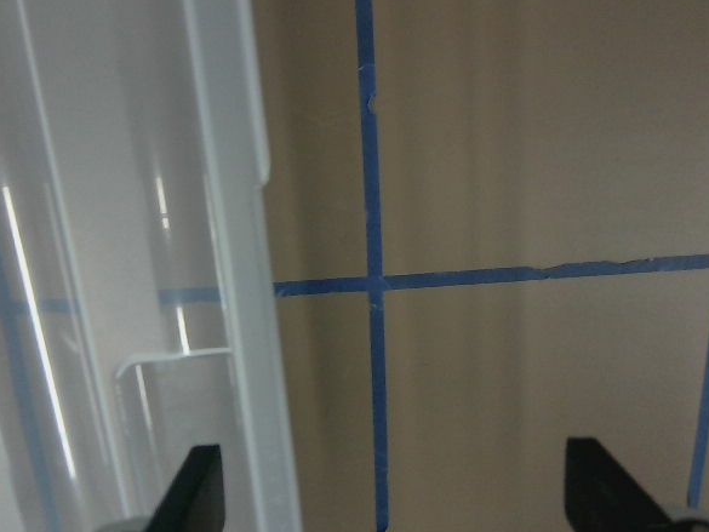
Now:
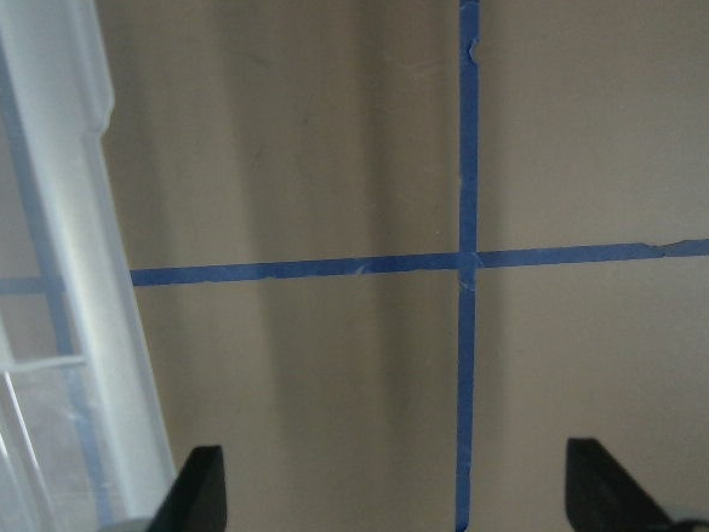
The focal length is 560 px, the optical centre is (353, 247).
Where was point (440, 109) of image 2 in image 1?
[345, 153]
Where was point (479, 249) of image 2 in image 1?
[385, 273]
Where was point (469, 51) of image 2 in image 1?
[368, 104]
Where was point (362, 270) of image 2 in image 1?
[283, 293]
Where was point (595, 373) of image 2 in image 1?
[494, 384]
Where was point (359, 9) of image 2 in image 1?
[271, 69]
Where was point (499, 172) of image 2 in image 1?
[399, 207]
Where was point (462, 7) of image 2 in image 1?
[359, 68]
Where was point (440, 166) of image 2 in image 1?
[347, 201]
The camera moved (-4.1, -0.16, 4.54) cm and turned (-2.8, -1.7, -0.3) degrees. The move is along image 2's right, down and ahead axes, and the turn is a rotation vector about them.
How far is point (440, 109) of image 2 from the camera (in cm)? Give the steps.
Same point in image 1: (345, 153)
Lens distortion: small
With the camera's turn undone = (345, 153) rotated by (2.8, 1.7, 0.3) degrees = (362, 125)
Parallax in x = 362 - 440 = -78 px
Pixels from centre = 362 - 353 = 9 px
Depth = (focal length * move right - pixels from centre * move ahead) / parallax = (560 * (-4.1) - 9 * 4.54) / (-78) = (-2296 - 40.86) / (-78) = -2336.86 / (-78) = 30.0 cm
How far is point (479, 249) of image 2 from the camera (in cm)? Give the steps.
Same point in image 1: (385, 273)
Lens distortion: small
With the camera's turn undone = (385, 273) rotated by (2.8, 1.7, 0.3) degrees = (402, 246)
Parallax in x = 402 - 479 = -77 px
Pixels from centre = 402 - 353 = 49 px
Depth = (focal length * move right - pixels from centre * move ahead) / parallax = (560 * (-4.1) - 49 * 4.54) / (-77) = (-2296 - 222.46) / (-77) = -2518.46 / (-77) = 32.7 cm
